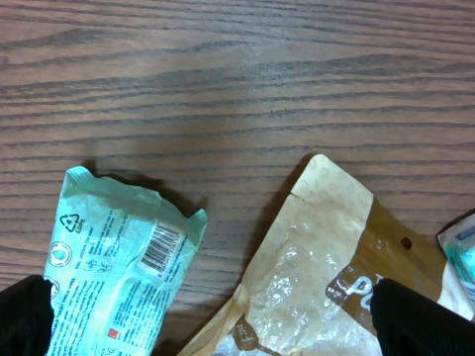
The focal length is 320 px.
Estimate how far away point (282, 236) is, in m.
0.166
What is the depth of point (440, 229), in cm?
19.2
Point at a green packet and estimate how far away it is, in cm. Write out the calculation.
Position in the image: (126, 238)
Edge pixels: (49, 255), (172, 297)
Apparent span = √((172 - 49)² + (297 - 255)²) = 130 px
Actual span ≈ 6.8 cm
Depth = focal length · actual span / apparent span = 320 · 6.8 / 130 = 16.7 cm
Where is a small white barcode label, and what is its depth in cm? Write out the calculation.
Position in the image: (167, 235)
Edge pixels: (150, 272), (171, 226)
Apparent span = √((171 - 150)² + (272 - 226)²) = 51 px
Actual span ≈ 2.8 cm
Depth = focal length · actual span / apparent span = 320 · 2.8 / 51 = 17.6 cm
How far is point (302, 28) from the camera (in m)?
0.166
